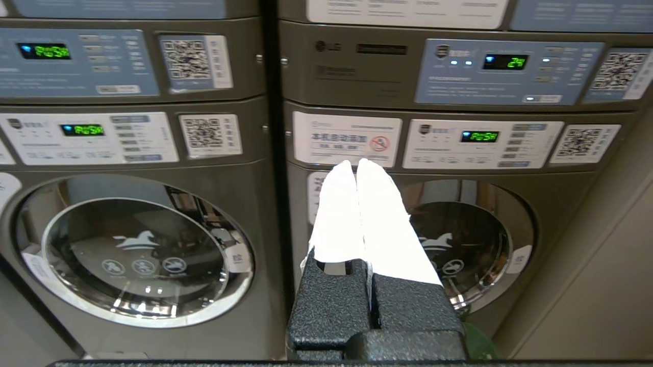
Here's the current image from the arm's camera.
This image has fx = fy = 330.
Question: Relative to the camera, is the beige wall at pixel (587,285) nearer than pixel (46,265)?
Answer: no

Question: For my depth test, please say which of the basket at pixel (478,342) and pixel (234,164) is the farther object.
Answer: the basket at pixel (478,342)

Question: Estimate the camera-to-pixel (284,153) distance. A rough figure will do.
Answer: 0.72m

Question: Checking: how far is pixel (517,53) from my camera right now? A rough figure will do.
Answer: 0.51m

